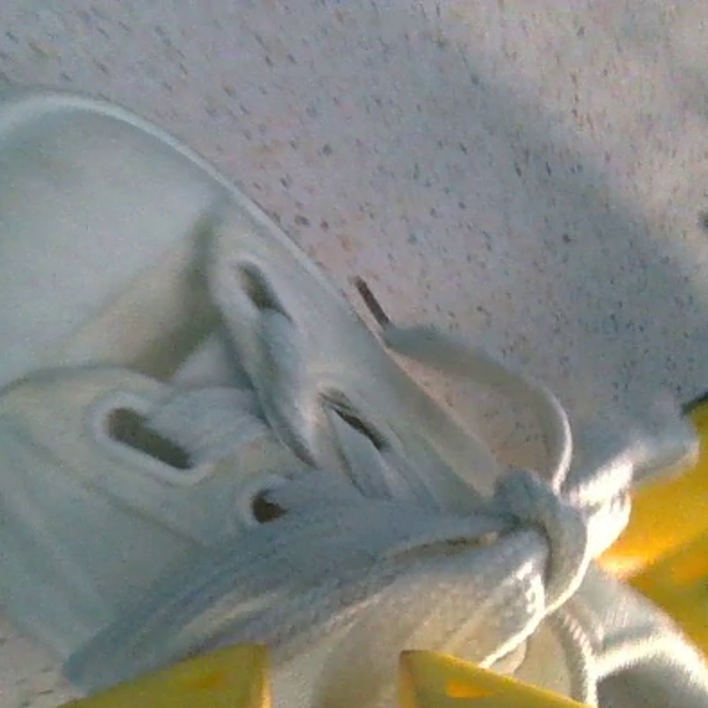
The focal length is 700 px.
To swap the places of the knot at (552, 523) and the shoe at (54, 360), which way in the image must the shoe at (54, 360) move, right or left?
right
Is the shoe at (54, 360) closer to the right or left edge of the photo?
left
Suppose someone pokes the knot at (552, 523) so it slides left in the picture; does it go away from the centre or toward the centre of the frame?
toward the centre
